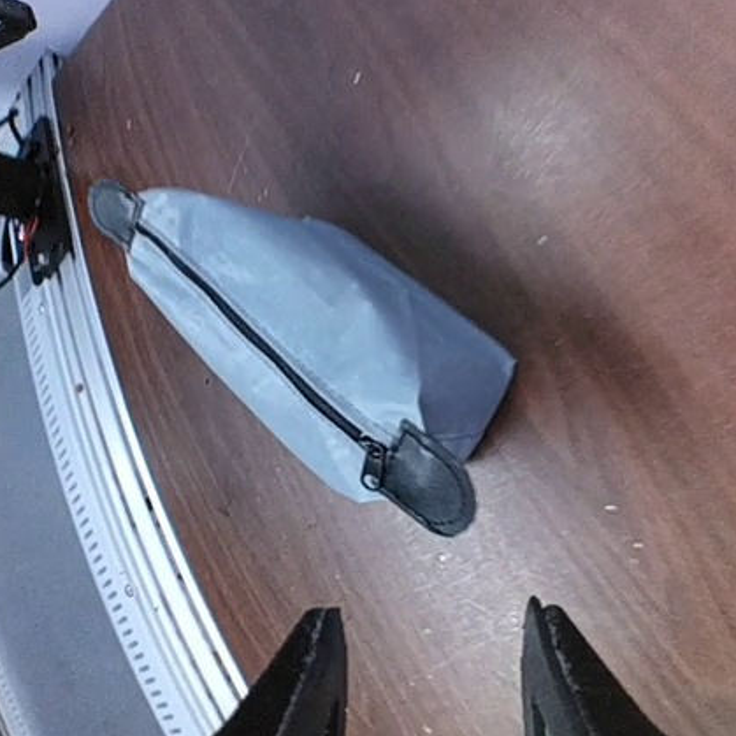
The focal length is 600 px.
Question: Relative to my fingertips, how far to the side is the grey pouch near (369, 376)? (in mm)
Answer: To be in line with the grey pouch near (369, 376), the fingertips should slide 20 mm to the left.

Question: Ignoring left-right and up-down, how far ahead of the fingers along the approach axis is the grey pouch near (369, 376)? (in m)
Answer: Along the tool axis, the grey pouch near (369, 376) sits beyond the tool tip by 0.116 m.

